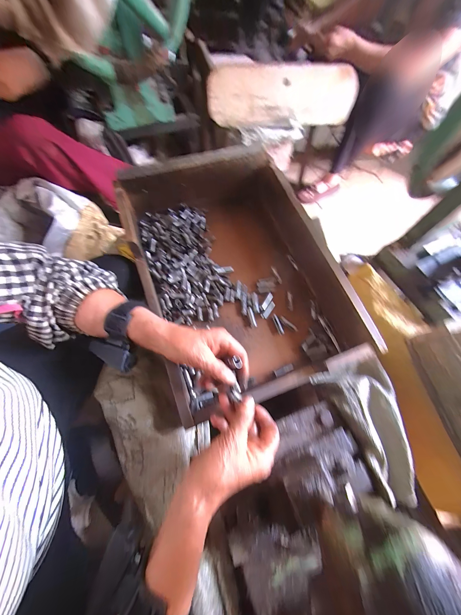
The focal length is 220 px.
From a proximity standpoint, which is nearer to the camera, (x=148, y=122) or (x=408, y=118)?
(x=148, y=122)

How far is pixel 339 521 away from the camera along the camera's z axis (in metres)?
0.16

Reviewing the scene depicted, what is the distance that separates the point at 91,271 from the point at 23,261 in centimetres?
7.6

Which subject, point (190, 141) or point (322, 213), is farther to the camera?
point (322, 213)

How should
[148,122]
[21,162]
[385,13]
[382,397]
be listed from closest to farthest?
[382,397] → [21,162] → [148,122] → [385,13]

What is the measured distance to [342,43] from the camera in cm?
73.8

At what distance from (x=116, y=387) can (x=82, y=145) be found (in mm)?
714

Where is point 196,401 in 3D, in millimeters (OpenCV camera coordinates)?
(-58, 157, 363)

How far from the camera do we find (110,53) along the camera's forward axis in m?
0.56

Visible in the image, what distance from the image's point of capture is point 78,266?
320mm

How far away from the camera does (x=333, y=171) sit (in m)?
1.01

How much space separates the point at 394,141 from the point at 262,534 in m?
1.53

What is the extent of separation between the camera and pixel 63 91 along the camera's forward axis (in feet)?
2.27

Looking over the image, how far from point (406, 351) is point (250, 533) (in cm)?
43.2

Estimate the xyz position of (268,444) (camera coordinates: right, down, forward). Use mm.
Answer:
(45, 163, 259)

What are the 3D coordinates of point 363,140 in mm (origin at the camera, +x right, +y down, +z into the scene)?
(638, -800, 1035)

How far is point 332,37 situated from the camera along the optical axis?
71.7 cm

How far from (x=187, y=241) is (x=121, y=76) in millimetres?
599

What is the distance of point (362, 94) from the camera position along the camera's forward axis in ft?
3.05

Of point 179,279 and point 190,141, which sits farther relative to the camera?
point 190,141

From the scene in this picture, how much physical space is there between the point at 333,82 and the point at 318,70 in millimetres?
64

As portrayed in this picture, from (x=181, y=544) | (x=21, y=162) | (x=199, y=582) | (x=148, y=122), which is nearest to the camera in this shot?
(x=181, y=544)

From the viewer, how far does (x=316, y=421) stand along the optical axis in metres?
0.34
